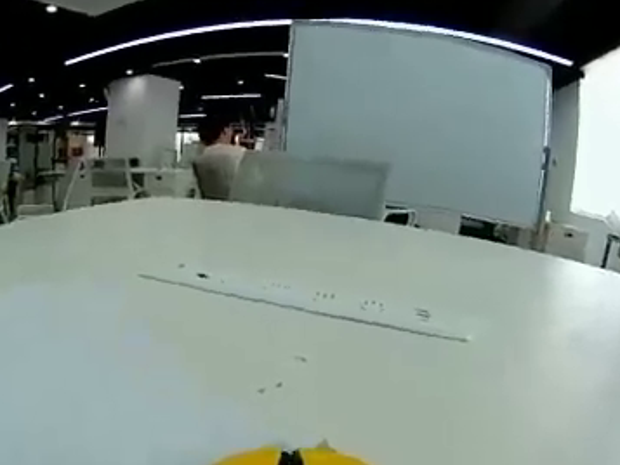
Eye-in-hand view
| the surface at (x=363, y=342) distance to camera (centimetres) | 23.5 |
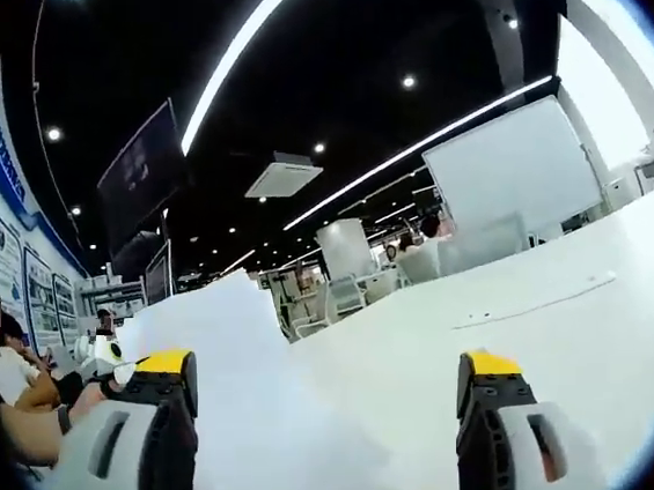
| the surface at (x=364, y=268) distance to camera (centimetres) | 584.4 |
